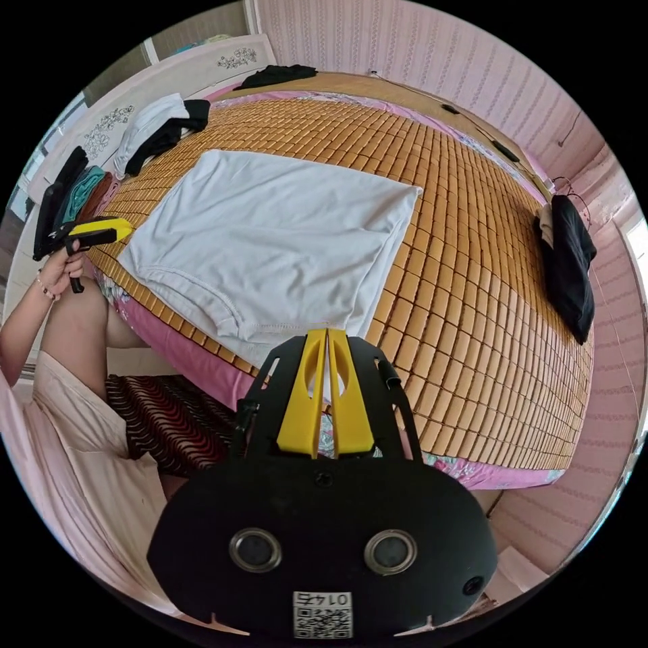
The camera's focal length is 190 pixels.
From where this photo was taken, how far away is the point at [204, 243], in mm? 237 millimeters.
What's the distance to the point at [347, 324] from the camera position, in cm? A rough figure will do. 21 centimeters.
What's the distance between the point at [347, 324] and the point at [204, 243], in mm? 248 millimeters.
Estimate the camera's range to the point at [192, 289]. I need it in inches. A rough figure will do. 9 inches.
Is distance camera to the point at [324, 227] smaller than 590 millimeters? Yes.
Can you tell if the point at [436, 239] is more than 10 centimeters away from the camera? Yes.
